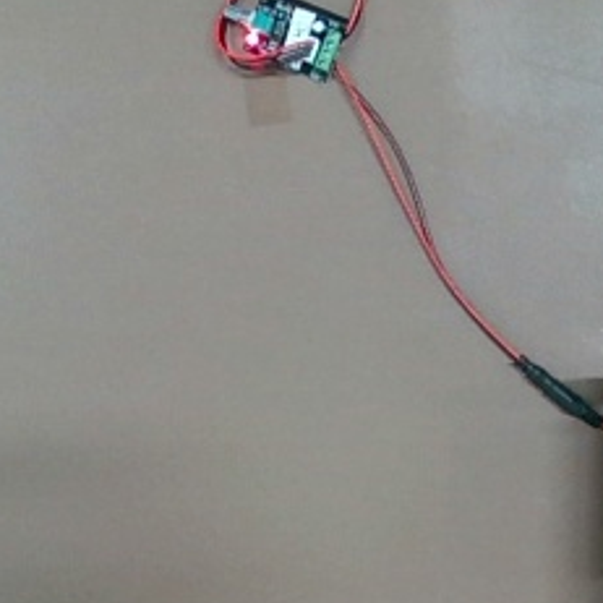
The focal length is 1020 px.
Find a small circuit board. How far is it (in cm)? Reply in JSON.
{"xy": [288, 27], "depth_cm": 53.4}
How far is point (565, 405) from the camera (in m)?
0.573
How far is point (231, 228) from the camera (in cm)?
56.7
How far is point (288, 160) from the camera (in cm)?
55.9
